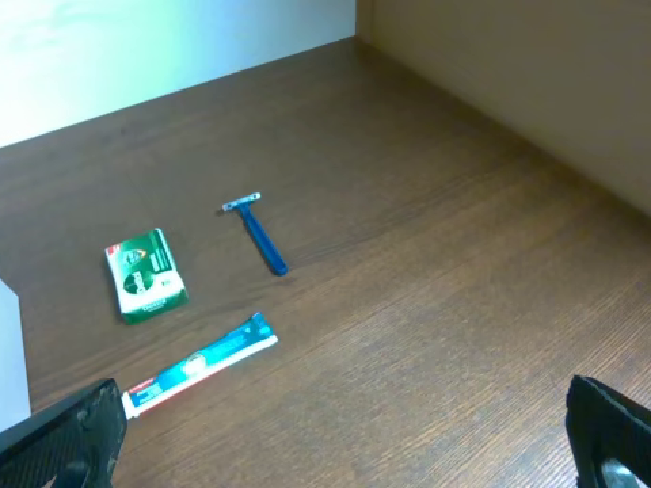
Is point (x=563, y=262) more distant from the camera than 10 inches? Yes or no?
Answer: Yes.
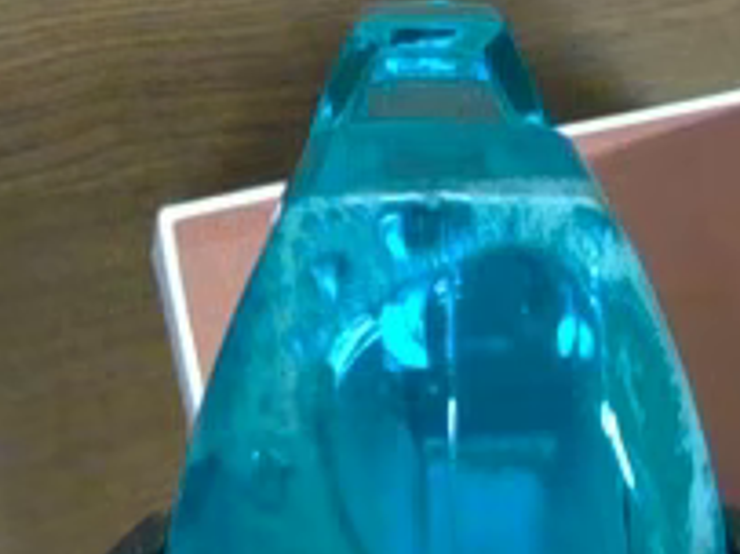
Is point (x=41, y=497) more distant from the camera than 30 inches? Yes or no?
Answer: No.
